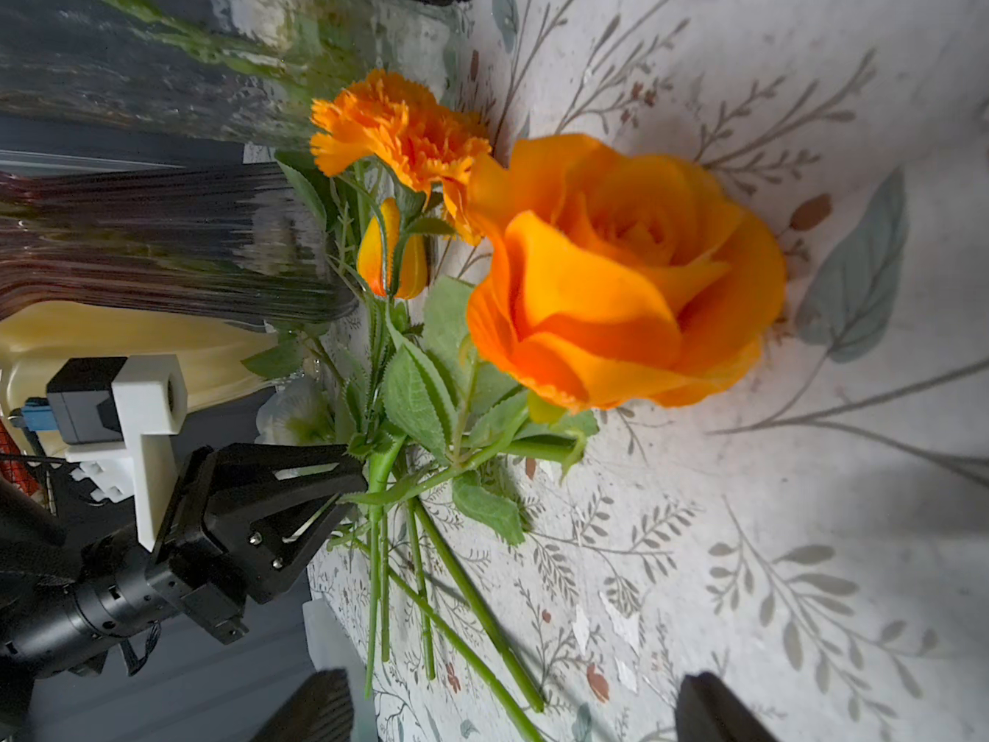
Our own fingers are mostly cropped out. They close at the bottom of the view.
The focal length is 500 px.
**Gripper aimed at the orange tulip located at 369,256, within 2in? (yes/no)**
no

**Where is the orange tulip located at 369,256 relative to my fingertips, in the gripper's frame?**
left by 2.9in, up by 1.7in and forward by 7.4in

